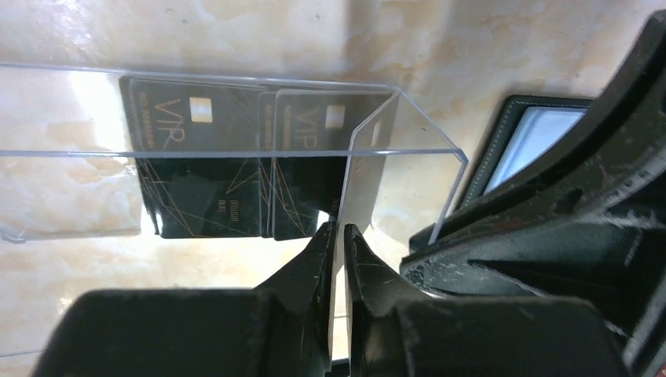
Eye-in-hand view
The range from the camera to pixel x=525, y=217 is 106 millimeters.
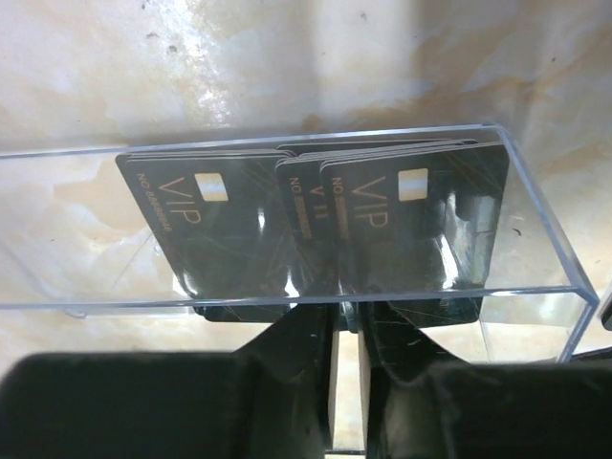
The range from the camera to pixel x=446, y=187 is 124 millimeters.
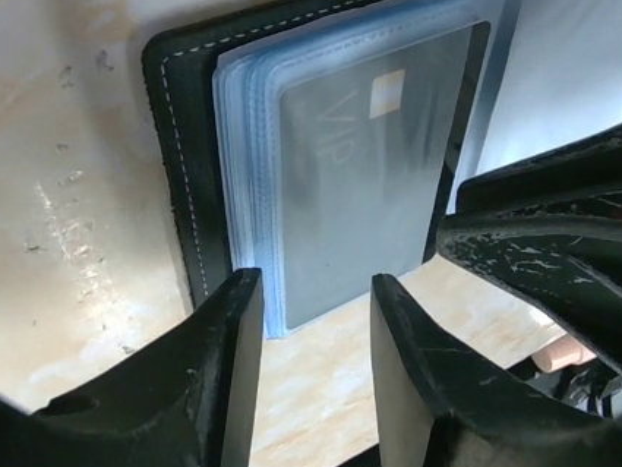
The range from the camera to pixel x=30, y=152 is 116 millimeters.
